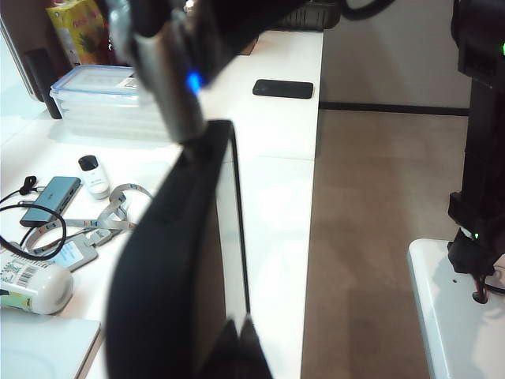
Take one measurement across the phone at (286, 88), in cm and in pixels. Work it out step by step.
Physical size ≈ 16.7 cm
Opposite edges: (253, 86), (312, 91)
Size in pixels = sqrt((312 - 253)^2 + (91 - 86)^2) = 59 px
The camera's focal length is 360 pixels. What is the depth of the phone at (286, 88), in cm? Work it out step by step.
Distance from the camera = focal length * physical size / size in pixels = 360 * 16.7 / 59 = 101.9 cm
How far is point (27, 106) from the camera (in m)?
0.965
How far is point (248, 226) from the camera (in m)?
0.623
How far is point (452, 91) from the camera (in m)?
2.266
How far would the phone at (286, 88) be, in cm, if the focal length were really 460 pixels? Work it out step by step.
Distance from the camera = focal length * physical size / size in pixels = 460 * 16.7 / 59 = 130.2 cm
